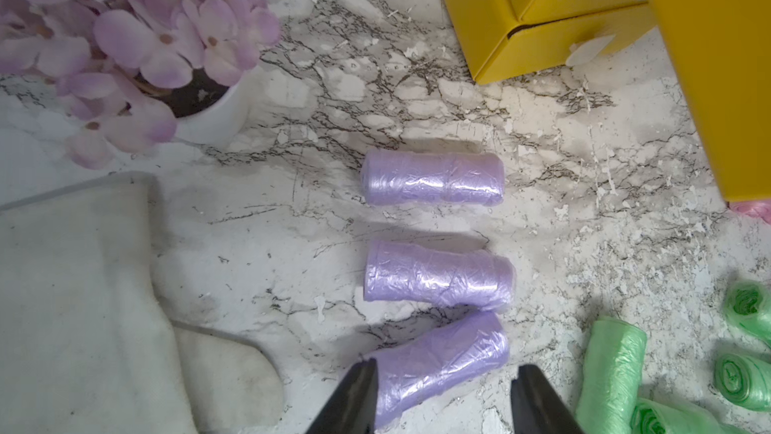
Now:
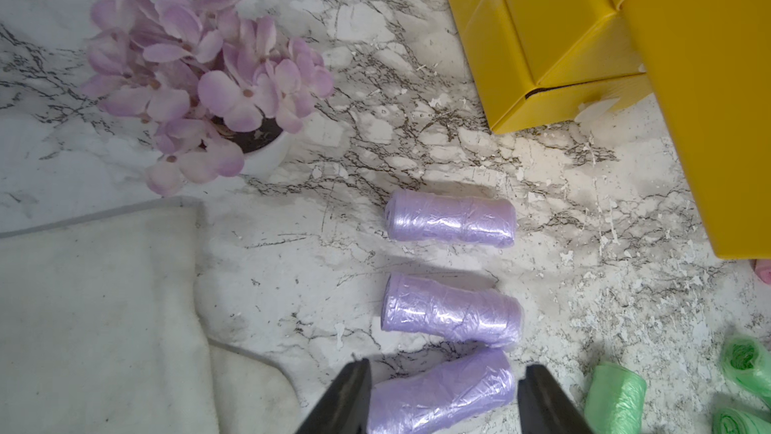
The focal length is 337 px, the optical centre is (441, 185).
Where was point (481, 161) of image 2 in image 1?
[465, 114]
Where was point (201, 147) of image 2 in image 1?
[127, 110]
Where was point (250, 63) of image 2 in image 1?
[165, 2]
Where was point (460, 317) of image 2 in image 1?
[446, 282]
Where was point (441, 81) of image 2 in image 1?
[416, 27]
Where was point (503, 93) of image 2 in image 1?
[483, 35]
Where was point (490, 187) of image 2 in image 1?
[476, 142]
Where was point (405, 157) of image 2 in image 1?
[380, 115]
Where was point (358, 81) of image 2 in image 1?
[323, 33]
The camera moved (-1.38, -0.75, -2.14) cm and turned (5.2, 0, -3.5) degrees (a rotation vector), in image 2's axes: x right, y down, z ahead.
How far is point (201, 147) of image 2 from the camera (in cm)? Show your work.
In image 1: (127, 110)
Lens distortion: small
Without the rotation = (127, 110) rotated by (-5.2, 0, 3.5) degrees = (137, 123)
Shift in x = 137 − 201 = -64 px
Pixels from centre = 137 − 441 = -304 px
Depth = (focal length × move right − pixels from centre × move ahead) ÷ shift = (337 × (-1.38) − (-304) × (-2.14)) ÷ (-64) = (-465.06 − 650.56) ÷ (-64) = -1115.62 ÷ (-64) = 17.4 cm
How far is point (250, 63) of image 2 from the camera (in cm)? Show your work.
In image 1: (165, 2)
Lens distortion: small, but non-square pixels can throw off triangulation
Depth ≈ 15.7 cm
